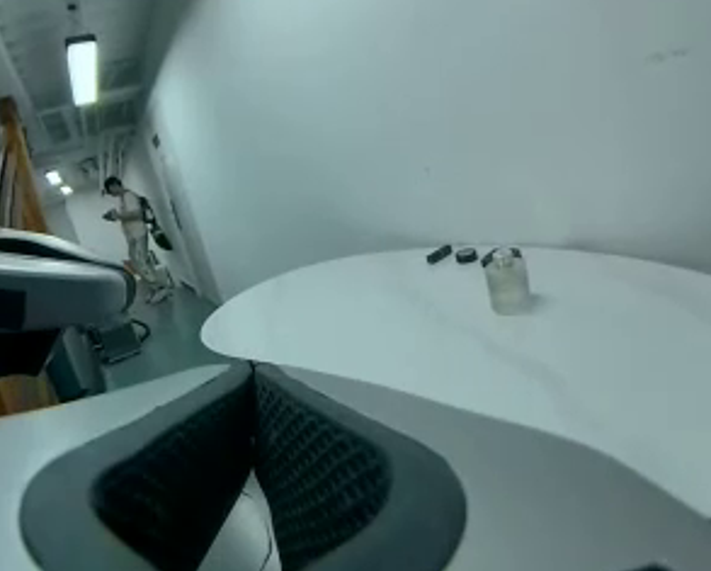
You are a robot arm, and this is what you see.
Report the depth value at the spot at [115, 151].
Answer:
about 359.7 cm
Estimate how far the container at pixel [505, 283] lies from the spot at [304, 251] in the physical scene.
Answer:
about 115.7 cm
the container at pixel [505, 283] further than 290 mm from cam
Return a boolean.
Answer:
true
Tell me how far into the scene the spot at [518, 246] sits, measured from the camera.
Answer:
about 87.1 cm
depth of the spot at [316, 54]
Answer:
about 102.9 cm
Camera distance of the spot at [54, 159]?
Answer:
about 327.8 cm
